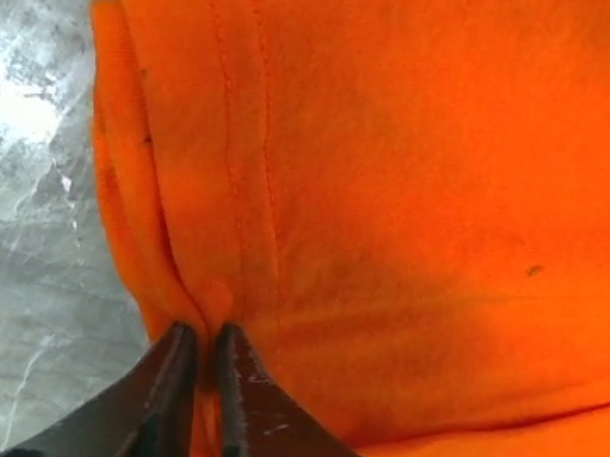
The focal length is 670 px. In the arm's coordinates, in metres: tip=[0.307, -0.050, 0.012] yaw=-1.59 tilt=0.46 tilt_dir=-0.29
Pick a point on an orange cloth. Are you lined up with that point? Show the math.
Orange cloth: pixel (474, 194)
Spot straight below the gripper: (205, 334)
Offset right in the picture ≈ 0.056 m
Offset up in the picture ≈ 0.033 m
Picture right, in the arm's axes = (cos(yaw), sin(yaw)) = (cos(-1.59), sin(-1.59)) = (-0.019, -1.000)
Picture up, in the arm's axes = (-sin(yaw), cos(yaw)) = (1.000, -0.019)
Move = offset right · picture right + offset up · picture up = 0.056 · (-0.019, -1.000) + 0.033 · (1.000, -0.019) = (0.032, -0.057) m
New position = tip + move = (0.307, -0.050) + (0.032, -0.057) = (0.339, -0.107) m
Length of the move = √(0.032² + (-0.057)²) = 0.065 m
Lined up (within 0.02 m)? 0.065 ≥ 0.02, so no
